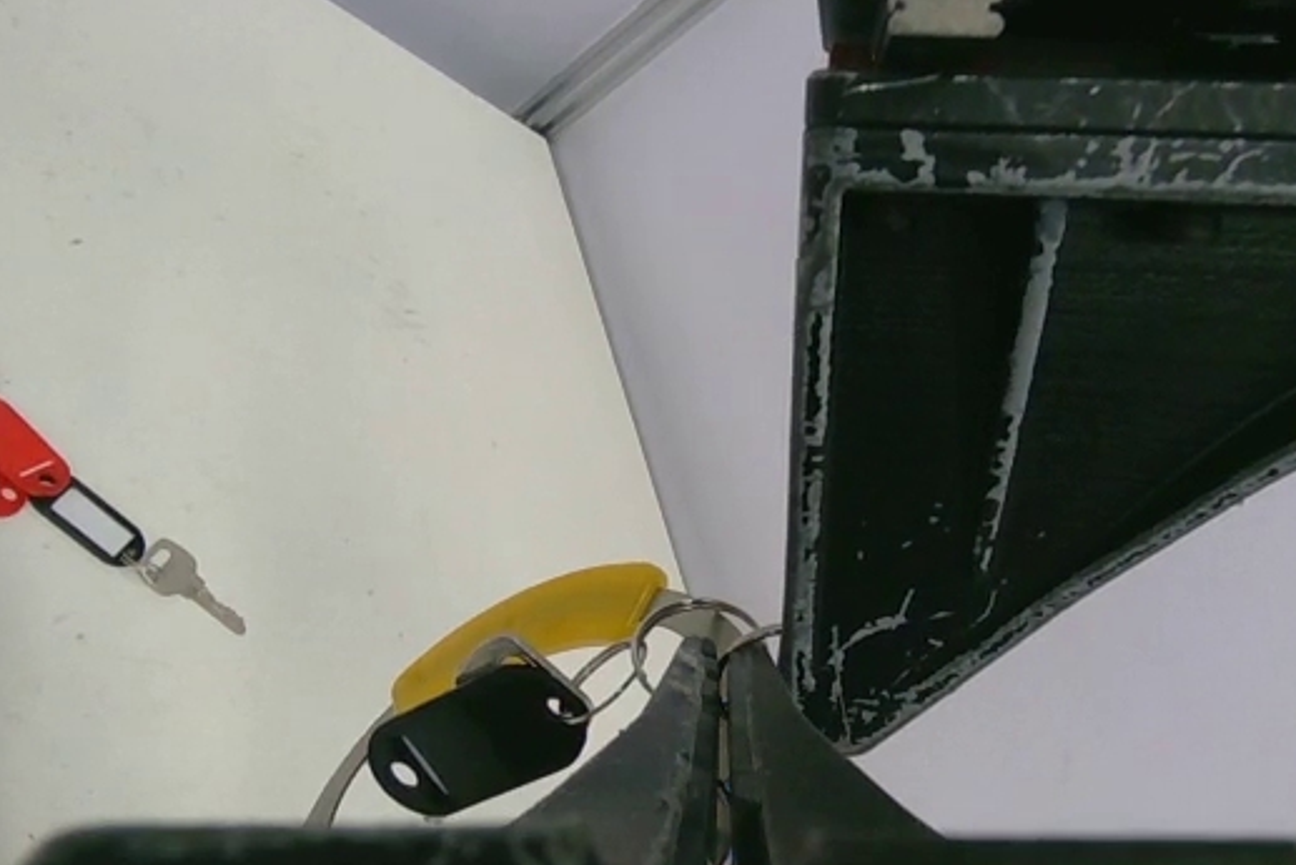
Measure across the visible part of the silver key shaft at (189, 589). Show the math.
Physical size ≈ 4.9 cm
Edge pixels: (150, 550), (233, 633)
Size in the image = √((233 − 150)² + (633 − 550)²) = 117 px
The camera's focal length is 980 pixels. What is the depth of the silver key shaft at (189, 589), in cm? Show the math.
Depth = focal length × physical size / size in the image = 980 × 4.9 / 117 = 41.0 cm
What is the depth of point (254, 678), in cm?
43.1
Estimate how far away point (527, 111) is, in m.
0.918
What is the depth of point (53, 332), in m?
0.417
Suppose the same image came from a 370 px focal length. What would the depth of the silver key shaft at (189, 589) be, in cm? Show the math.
Depth = focal length × physical size / size in the image = 370 × 4.9 / 117 = 15.5 cm
